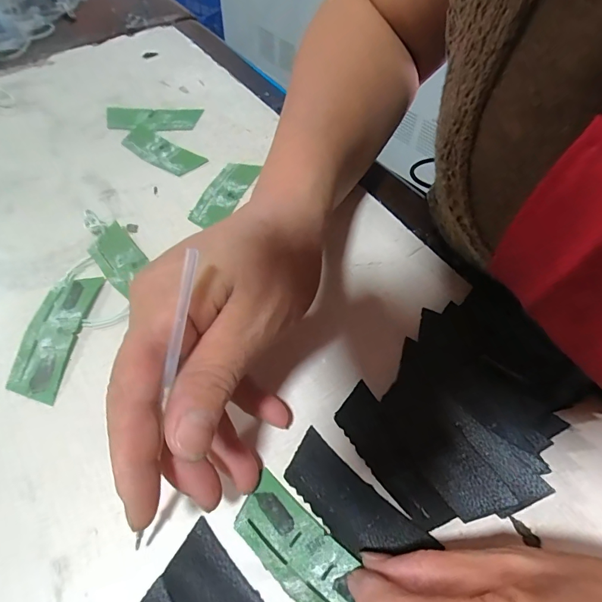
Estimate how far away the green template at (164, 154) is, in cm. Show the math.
Opposite edges: (129, 132), (197, 168)
Real size ~ 5.9 cm
Size in the image = sqrt((197 - 129)**2 + (168 - 132)**2) = 77 px
Focal length ~ 420 px
Distance from the camera = focal length * real size / size in the image = 420 * 5.9 / 77 = 32.2 cm
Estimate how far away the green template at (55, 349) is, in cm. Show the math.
Opposite edges: (78, 280), (28, 398)
Real size ~ 7.2 cm
Size in the image = sqrt((78 - 28)**2 + (398 - 280)**2) = 128 px
Distance from the camera = focal length * real size / size in the image = 420 * 7.2 / 128 = 23.6 cm
